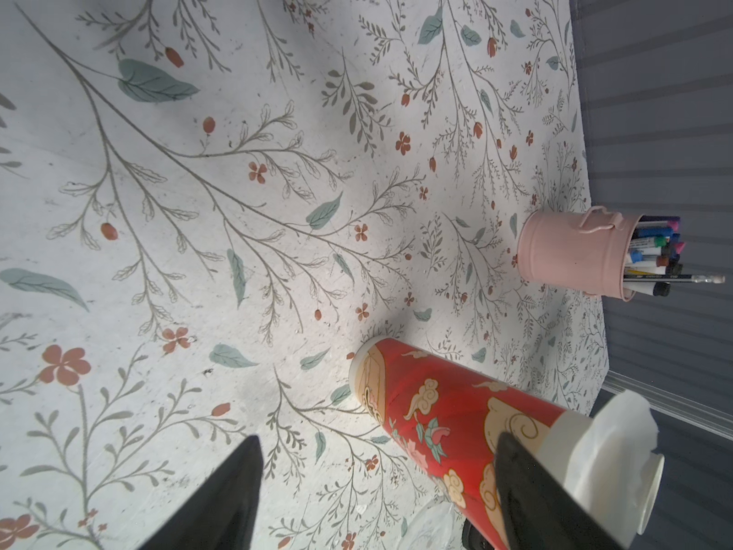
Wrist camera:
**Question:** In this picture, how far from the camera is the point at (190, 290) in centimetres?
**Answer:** 18.1 cm

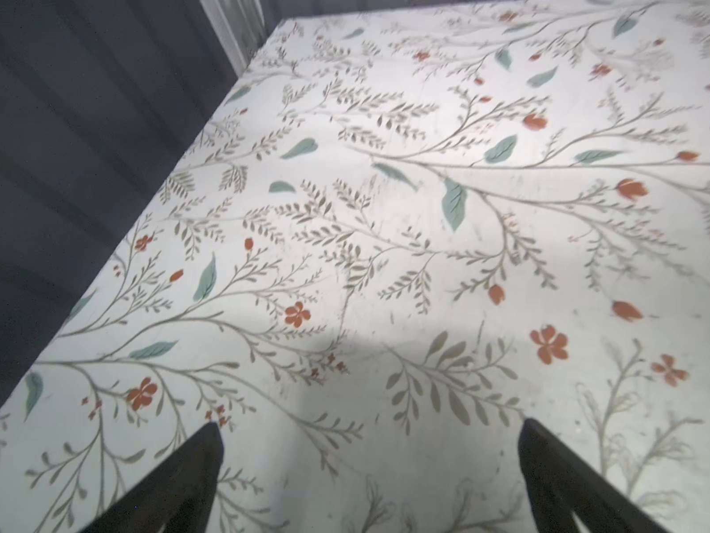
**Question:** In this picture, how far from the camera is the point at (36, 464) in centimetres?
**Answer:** 15.9 cm

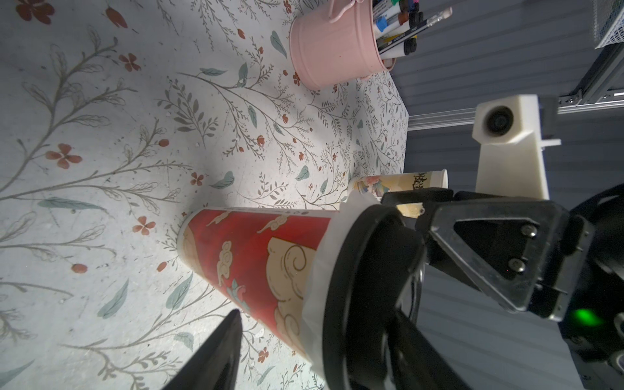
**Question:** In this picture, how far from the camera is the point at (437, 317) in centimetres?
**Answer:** 71.2 cm

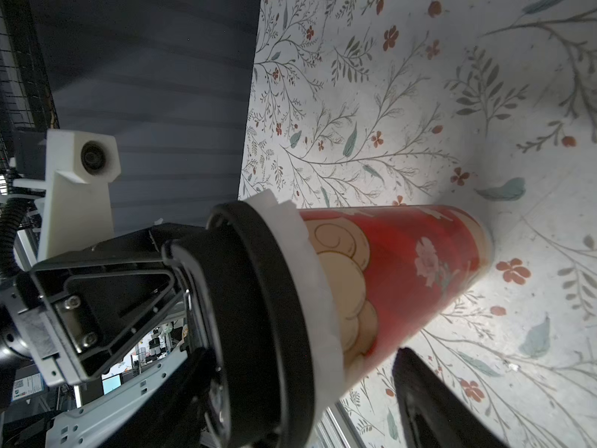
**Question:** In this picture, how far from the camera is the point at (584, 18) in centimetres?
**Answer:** 12.2 cm

